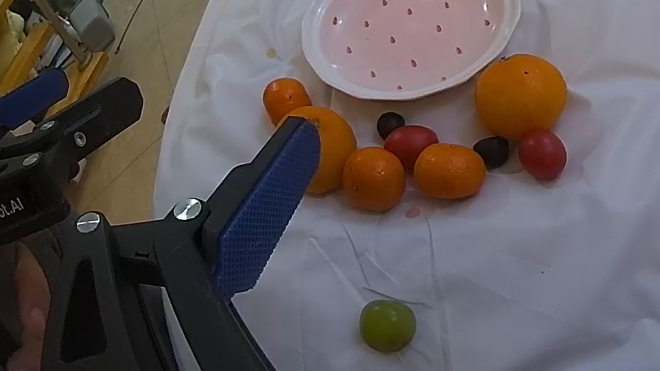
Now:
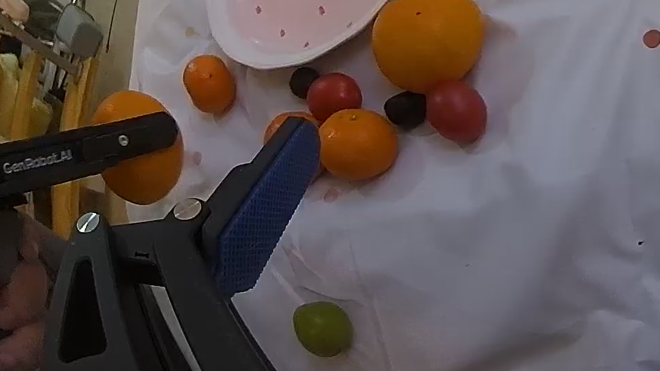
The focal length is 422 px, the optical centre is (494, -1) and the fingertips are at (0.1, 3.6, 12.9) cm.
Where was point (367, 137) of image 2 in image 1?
[463, 164]
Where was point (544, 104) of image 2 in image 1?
[612, 156]
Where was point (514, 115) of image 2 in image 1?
[588, 163]
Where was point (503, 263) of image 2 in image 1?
[574, 272]
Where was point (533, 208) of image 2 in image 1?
[603, 231]
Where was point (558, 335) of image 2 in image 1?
[611, 337]
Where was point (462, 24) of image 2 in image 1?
[556, 88]
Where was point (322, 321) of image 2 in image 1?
[395, 316]
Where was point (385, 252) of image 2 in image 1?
[465, 260]
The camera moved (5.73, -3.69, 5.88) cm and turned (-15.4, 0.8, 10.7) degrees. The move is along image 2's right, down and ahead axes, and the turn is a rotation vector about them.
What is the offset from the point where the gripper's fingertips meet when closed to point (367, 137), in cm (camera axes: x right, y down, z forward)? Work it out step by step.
Match in image 1: (463, 164)
Lens distortion: too large to triangulate
Depth by eye ~ 20.2 cm
Right of the camera ~ -6.5 cm
Down from the camera ~ 7.1 cm
From the fingertips = (right, down, depth) - fingertips = (-6.5, 7.1, 20.2) - (0.1, 3.6, 12.9) = (-6.6, 3.5, 7.3) cm
Between the fingers? no
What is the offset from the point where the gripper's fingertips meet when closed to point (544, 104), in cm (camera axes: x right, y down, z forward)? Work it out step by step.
Match in image 1: (612, 156)
Lens distortion: too large to triangulate
Depth by eye ~ 20.7 cm
Right of the camera ~ 2.5 cm
Down from the camera ~ 5.3 cm
From the fingertips = (right, down, depth) - fingertips = (2.5, 5.3, 20.7) - (0.1, 3.6, 12.9) = (2.4, 1.7, 7.8) cm
Between the fingers? no
